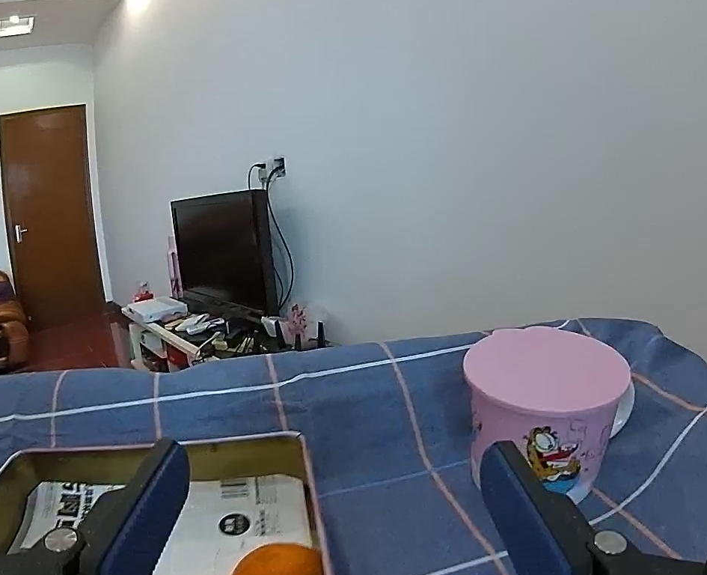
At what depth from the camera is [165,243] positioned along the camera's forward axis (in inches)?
103.61

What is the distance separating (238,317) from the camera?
1.698m

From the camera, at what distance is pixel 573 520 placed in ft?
0.244

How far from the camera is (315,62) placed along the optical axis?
1421 mm

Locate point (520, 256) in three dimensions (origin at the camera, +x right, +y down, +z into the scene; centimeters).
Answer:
(38.6, -7.6, 101.7)

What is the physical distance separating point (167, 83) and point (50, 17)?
1.940 metres

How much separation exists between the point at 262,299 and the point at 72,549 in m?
1.585

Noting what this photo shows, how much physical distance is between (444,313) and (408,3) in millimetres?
869

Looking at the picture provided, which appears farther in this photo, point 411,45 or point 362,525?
point 411,45

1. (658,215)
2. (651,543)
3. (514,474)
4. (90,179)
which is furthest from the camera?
(90,179)

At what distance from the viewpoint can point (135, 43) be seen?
8.760 ft

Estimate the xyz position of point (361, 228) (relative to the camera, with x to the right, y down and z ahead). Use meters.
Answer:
(0.026, -0.178, 1.393)

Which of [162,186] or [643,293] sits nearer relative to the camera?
[643,293]

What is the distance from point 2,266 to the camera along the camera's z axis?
3.248 m

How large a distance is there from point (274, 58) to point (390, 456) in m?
1.642

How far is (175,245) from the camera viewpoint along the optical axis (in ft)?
6.894

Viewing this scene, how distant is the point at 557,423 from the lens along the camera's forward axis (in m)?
0.213

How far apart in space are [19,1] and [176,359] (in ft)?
10.353

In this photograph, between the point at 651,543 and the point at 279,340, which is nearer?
the point at 651,543

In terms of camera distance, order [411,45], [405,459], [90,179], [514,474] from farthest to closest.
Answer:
1. [90,179]
2. [411,45]
3. [405,459]
4. [514,474]

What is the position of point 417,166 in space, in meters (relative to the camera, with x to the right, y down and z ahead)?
(0.172, -0.325, 1.202)

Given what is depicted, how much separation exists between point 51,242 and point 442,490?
14.406 ft

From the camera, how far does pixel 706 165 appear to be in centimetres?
65.2
